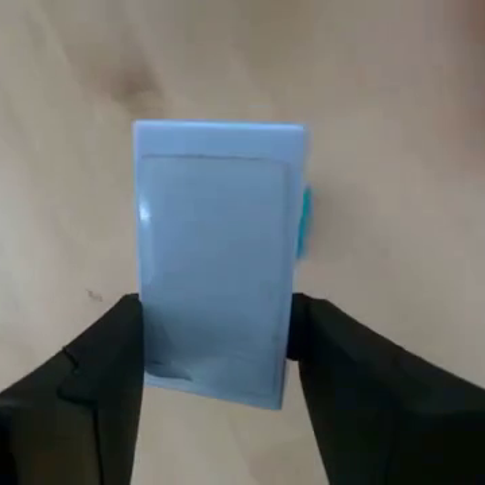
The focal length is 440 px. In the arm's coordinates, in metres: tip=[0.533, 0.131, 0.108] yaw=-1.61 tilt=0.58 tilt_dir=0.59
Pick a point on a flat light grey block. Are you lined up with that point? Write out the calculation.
Flat light grey block: at (217, 270)
Where the gripper would land: (224, 313)
Offset right in the picture: about 0.005 m
Offset up in the picture: about 0.010 m
Picture right, in the arm's axes = (cos(yaw), sin(yaw)) = (cos(-1.61), sin(-1.61)) = (-0.039, -0.999)
Picture up, in the arm's axes = (-sin(yaw), cos(yaw)) = (0.999, -0.039)
Move = offset right * picture right + offset up * picture up = 0.005 * (-0.039, -0.999) + 0.010 * (0.999, -0.039) = (0.010, -0.005) m
Target = tip + move = (0.533, 0.131) + (0.010, -0.005) = (0.543, 0.126) m
Length of the move = sqrt(0.010^2 + (-0.005)^2) = 0.011 m
Lined up (within 0.02 m)? 0.011 < 0.02, so yes
